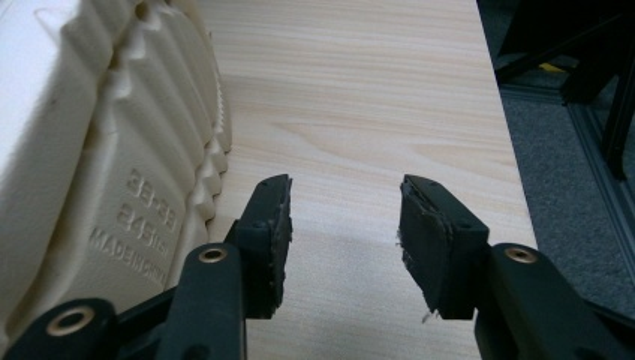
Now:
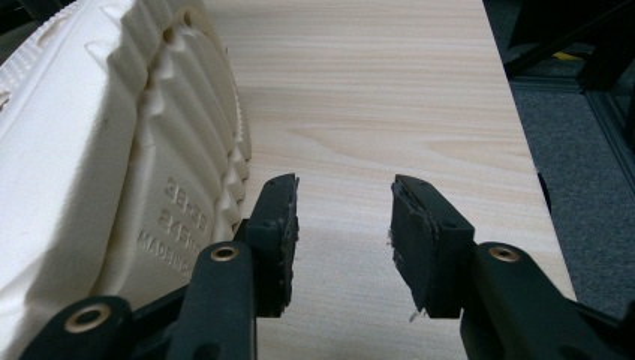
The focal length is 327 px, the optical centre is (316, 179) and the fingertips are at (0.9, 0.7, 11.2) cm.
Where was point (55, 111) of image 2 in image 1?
out of view
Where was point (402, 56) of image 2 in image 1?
[394, 54]
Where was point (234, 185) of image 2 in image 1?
[210, 178]
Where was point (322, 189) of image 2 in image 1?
[304, 188]
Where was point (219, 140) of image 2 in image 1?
[195, 130]
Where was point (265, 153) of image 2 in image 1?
[246, 147]
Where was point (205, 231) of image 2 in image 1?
[174, 228]
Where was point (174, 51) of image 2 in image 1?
[147, 30]
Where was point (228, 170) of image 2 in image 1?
[204, 162]
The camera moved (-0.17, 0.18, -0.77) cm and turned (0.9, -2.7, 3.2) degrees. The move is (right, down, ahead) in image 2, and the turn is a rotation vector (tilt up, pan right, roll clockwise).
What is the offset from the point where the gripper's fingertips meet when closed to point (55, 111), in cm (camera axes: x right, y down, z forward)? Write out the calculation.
Match in image 1: out of view, so can't triangulate
Depth ≈ 7.4 cm
Right of the camera = (x - centre x) * depth / focal length = (55 - 316) * 7.4 / 327 = -5.9 cm
Down from the camera = (y - centre y) * depth / focal length = (111 - 179) * 7.4 / 327 = -1.5 cm
Offset = (right, down, depth) - fingertips = (-5.9, -1.5, 7.4) - (0.9, 0.7, 11.2) = (-6.8, -2.2, -3.8) cm
Between the fingers? no
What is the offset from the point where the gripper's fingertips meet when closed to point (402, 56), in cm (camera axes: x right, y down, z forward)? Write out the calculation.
Match in image 1: (394, 54)
Lens distortion: small
Corrected for the turn = (394, 54) rotated by (-0.9, 2.7, -3.2) degrees = (403, 54)
Parallax in y = 54 - 56 = -2 px, too small to triangulate
Depth ≈ 25.7 cm
Right of the camera = (x - centre x) * depth / focal length = (402 - 316) * 25.7 / 327 = 6.8 cm
Down from the camera = (y - centre y) * depth / focal length = (56 - 179) * 25.7 / 327 = -9.7 cm
Offset = (right, down, depth) - fingertips = (6.8, -9.7, 25.7) - (0.9, 0.7, 11.2) = (5.9, -10.4, 14.5) cm
Between the fingers? no
